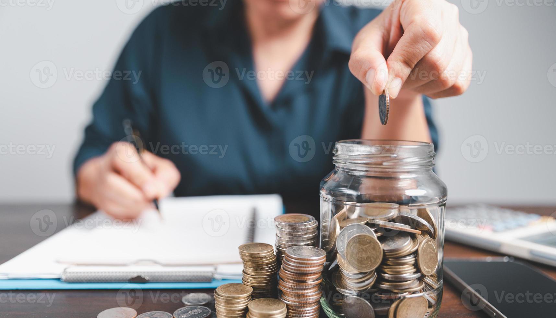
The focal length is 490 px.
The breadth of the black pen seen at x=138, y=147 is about ten millimetres.
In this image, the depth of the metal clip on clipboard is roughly three hundred fifty-one millimetres.
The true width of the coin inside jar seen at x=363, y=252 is twenty-two millimetres.
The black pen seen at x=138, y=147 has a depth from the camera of five hundred seventy-three millimetres.
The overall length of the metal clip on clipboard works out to one hundred ten millimetres.
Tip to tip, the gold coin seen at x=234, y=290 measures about twenty-three millimetres.
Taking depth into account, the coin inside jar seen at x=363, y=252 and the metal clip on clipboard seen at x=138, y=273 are one hundred sixty-nine millimetres apart.
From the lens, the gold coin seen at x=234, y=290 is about two hundred ninety-five millimetres away.
